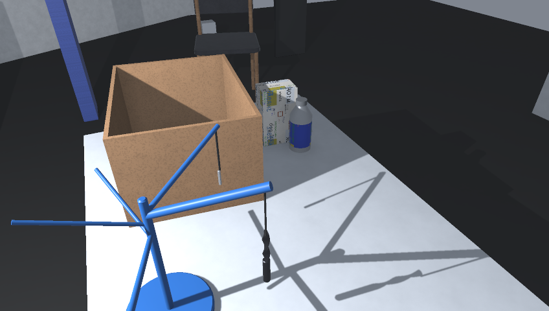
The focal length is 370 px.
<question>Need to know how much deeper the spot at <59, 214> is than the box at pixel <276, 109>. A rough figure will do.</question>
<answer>813 mm.</answer>
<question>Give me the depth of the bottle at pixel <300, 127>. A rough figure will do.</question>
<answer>996 mm.</answer>
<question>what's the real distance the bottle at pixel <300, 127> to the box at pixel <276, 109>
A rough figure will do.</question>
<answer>84 mm.</answer>
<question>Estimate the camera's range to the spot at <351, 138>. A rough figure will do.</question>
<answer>2414 mm.</answer>
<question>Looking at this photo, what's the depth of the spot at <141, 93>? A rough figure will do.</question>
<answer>1051 mm.</answer>
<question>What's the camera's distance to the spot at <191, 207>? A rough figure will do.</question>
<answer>486 mm.</answer>
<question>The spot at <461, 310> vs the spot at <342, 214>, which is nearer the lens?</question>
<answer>The spot at <461, 310>.</answer>
